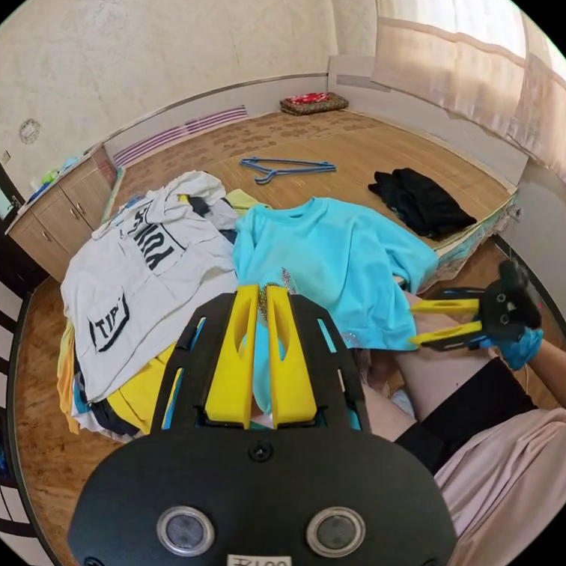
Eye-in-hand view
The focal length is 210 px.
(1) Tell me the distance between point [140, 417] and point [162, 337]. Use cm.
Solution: about 23.6 cm
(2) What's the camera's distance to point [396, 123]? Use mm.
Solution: about 1461 mm
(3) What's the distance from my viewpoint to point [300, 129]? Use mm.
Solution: about 1451 mm
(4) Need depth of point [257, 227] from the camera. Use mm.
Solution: about 598 mm
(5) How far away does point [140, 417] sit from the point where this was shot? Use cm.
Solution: about 39.2 cm
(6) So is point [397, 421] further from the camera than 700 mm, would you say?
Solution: no
